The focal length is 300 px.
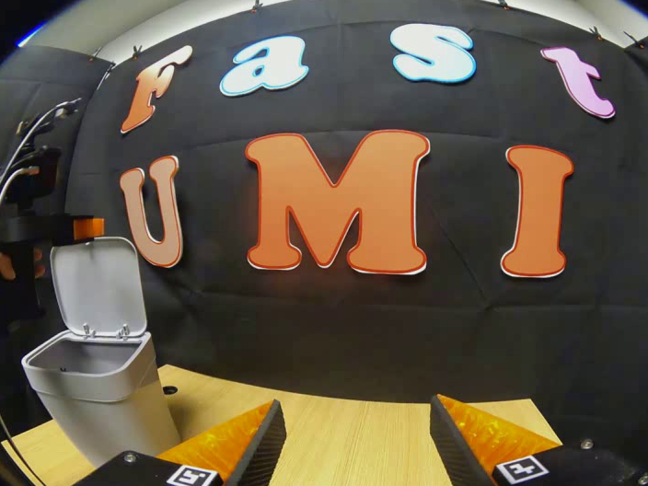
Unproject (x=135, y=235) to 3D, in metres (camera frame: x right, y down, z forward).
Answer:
(-0.527, -0.041, 0.703)

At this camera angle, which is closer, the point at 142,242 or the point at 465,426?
the point at 465,426

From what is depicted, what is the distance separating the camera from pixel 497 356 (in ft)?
1.67

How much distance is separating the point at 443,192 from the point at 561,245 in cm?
27.7

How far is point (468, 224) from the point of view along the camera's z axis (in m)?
0.50

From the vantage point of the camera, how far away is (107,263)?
42.2 centimetres

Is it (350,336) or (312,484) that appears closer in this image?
(312,484)

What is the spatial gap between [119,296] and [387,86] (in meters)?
0.69

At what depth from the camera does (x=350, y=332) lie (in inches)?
22.94

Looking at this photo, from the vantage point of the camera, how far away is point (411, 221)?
51.8 cm

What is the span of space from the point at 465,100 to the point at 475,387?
708 mm

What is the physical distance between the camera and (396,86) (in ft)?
1.69

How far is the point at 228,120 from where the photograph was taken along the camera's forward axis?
2.017ft

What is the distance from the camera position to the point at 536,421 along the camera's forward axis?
410mm

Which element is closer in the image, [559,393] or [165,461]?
[165,461]

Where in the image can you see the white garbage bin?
[98, 397]

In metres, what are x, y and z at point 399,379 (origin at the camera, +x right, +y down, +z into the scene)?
(0.167, 0.344, 0.574)

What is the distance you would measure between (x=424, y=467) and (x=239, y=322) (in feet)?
1.76
